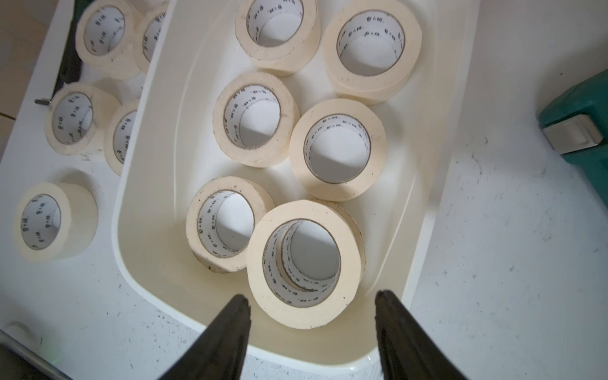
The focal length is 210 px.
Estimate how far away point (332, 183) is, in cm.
25.6
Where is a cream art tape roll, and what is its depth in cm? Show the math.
Location: (378, 19)
Edge pixels: (323, 52), (419, 52)
Span in pixels = 419 - 323 = 96 px
Real span ≈ 11.4 cm
Depth = focal length · real span / span in pixels = 210 · 11.4 / 96 = 24.9 cm
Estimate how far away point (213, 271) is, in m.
0.27
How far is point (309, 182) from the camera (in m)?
0.26
